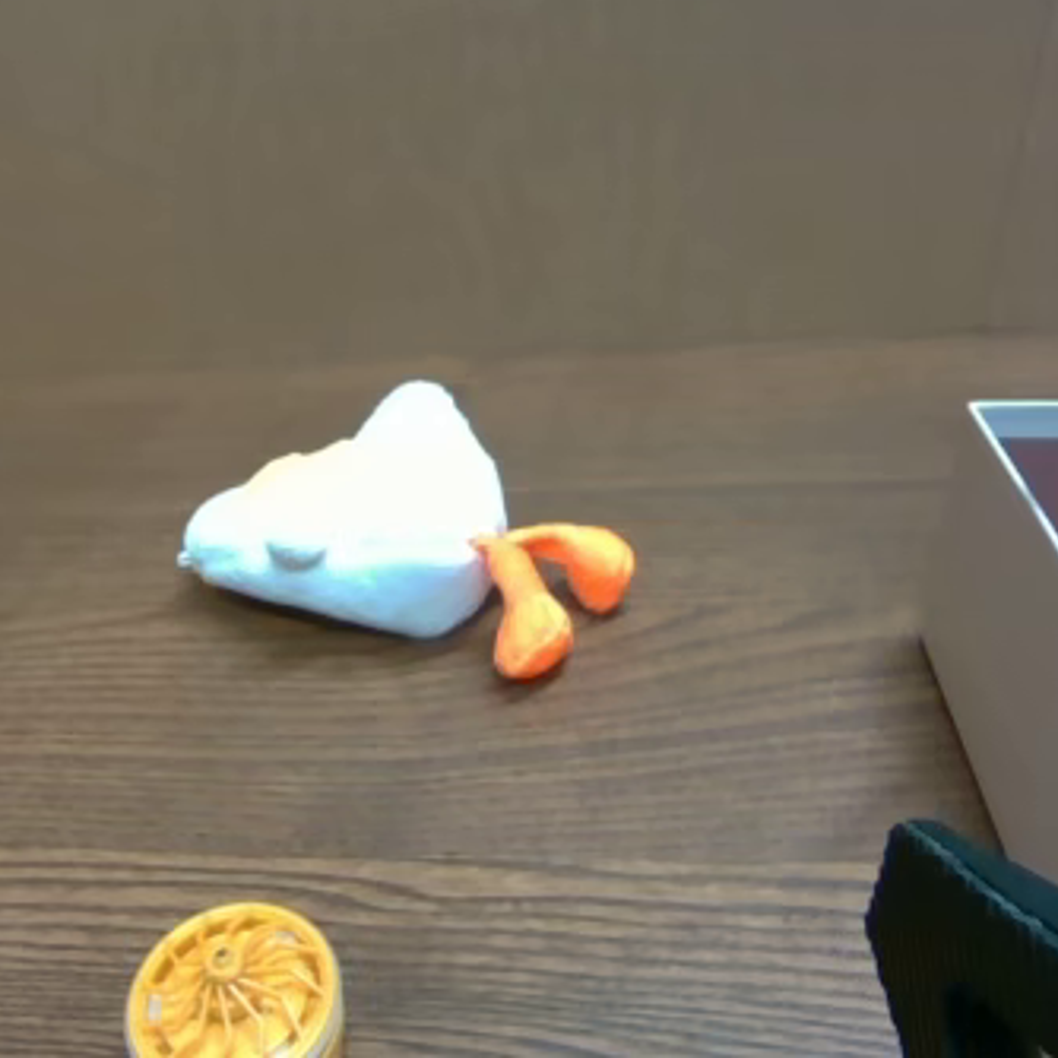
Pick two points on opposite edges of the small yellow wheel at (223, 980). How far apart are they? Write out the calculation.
Real size: about 5.0 cm
Edges: (134, 980), (340, 980)
Size in pixels = 340 - 134 = 206 px
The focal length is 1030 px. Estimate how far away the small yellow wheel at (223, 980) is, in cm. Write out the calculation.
Distance = focal length * real size / size in pixels = 1030 * 5.0 / 206 = 25.0 cm
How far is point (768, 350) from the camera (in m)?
0.58
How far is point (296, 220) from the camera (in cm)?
58.8
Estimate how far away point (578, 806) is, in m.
0.31
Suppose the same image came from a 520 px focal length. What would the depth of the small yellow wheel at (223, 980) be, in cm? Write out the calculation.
Distance = focal length * real size / size in pixels = 520 * 5.0 / 206 = 12.6 cm
